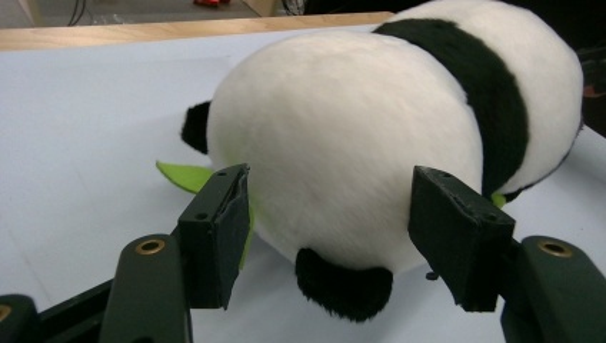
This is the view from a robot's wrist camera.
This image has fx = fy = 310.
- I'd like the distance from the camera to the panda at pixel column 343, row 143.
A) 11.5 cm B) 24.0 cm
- A
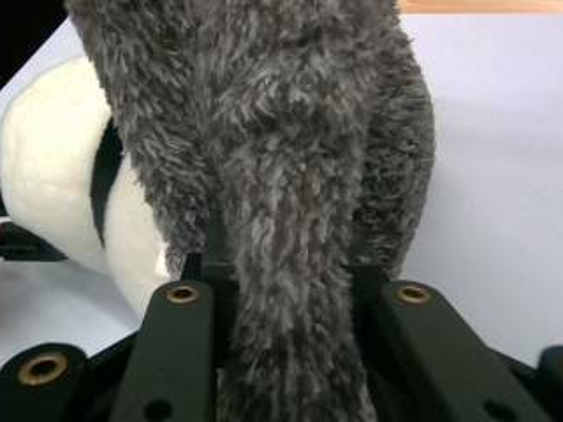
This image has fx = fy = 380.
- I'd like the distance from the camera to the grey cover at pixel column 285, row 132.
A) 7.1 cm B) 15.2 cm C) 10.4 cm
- A
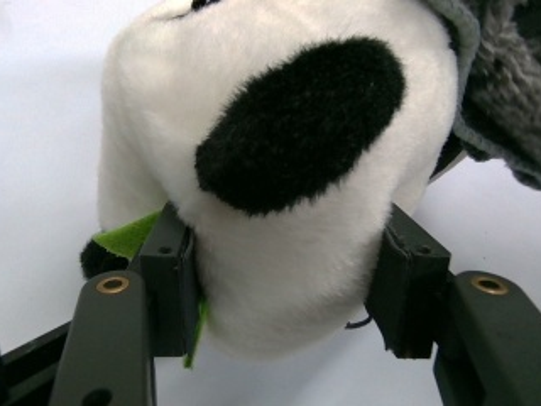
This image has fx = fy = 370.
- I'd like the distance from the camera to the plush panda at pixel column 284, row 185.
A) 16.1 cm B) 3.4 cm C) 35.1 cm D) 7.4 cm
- D
